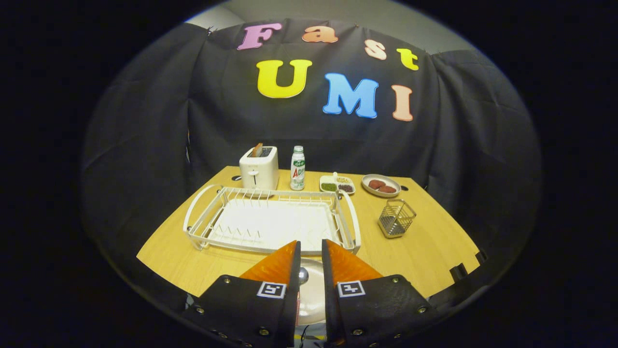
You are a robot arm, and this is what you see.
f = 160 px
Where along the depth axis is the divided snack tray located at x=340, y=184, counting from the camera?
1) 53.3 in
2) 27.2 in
2) 27.2 in
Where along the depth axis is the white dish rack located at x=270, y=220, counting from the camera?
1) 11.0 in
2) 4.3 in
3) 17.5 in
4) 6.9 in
3) 17.5 in
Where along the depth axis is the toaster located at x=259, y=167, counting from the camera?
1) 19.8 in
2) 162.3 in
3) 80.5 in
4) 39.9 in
1) 19.8 in
